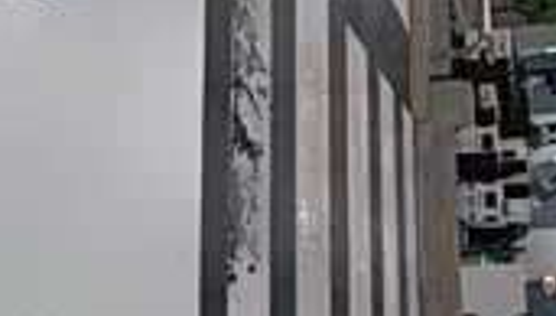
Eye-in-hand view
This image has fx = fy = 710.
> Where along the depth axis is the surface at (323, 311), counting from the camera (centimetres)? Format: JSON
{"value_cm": 354.0}
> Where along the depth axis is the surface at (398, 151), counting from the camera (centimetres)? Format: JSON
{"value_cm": 569.0}
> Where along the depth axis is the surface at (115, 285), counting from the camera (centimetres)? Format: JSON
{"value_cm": 51.3}
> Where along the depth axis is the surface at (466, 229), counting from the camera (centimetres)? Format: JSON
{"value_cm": 929.8}
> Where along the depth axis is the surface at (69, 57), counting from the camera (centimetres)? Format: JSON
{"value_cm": 47.9}
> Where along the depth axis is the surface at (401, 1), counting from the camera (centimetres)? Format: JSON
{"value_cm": 640.8}
